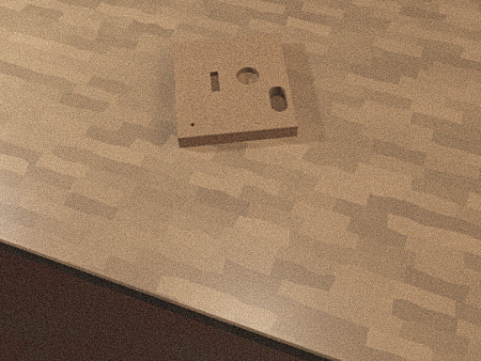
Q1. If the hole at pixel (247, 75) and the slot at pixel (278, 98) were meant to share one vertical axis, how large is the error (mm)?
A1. 44 mm

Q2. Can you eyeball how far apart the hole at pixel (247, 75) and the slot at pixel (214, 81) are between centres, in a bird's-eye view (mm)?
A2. 35 mm

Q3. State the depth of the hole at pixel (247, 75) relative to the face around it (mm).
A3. 8 mm

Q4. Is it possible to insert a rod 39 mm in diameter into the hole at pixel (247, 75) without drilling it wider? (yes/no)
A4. no

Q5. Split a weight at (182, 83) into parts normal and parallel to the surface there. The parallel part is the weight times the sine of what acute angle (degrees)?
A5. 0 degrees

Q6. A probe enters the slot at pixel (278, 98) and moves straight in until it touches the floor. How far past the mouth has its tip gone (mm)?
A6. 15 mm

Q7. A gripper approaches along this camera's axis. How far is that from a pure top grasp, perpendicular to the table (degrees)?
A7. 32 degrees

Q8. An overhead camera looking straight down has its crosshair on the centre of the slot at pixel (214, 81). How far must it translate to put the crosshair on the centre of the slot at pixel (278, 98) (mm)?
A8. 69 mm

